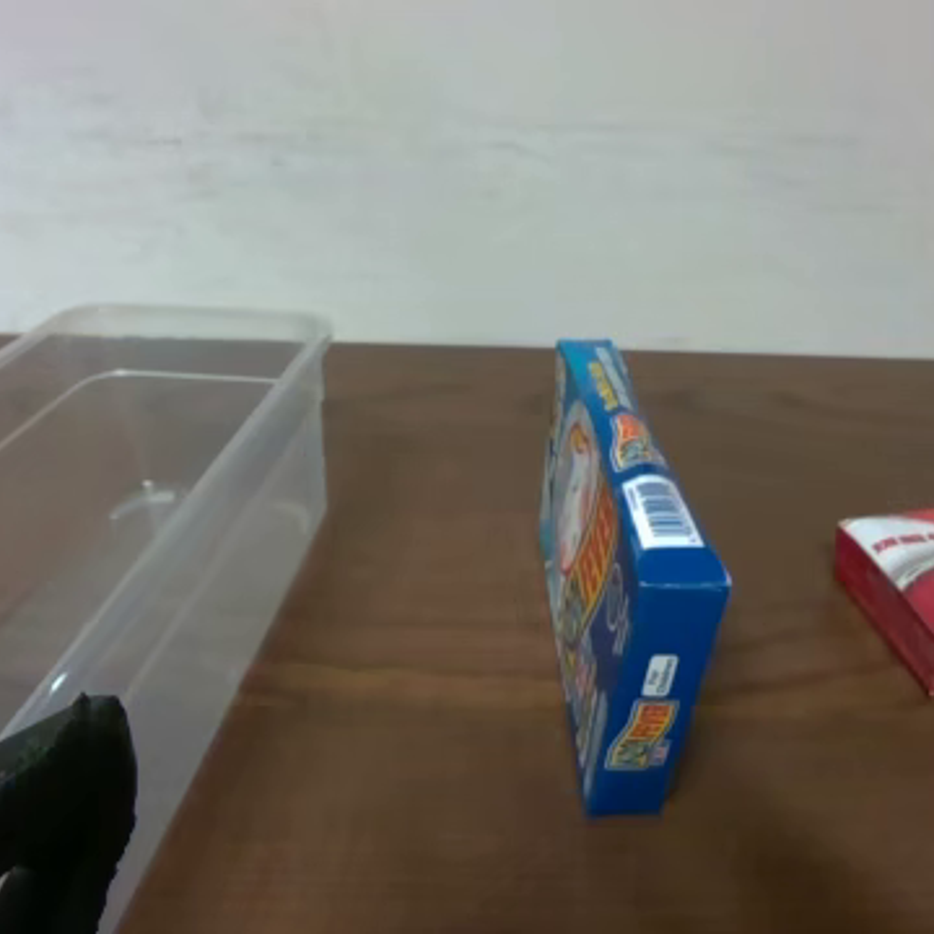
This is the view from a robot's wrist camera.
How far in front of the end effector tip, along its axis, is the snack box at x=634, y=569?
About 136 millimetres
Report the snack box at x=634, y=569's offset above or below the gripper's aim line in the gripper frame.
Down by 57 millimetres
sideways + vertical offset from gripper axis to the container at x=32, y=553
Left by 228 millimetres, down by 117 millimetres
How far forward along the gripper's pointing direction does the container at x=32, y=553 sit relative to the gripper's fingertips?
About 244 millimetres
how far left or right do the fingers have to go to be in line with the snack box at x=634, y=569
Right by 24 millimetres
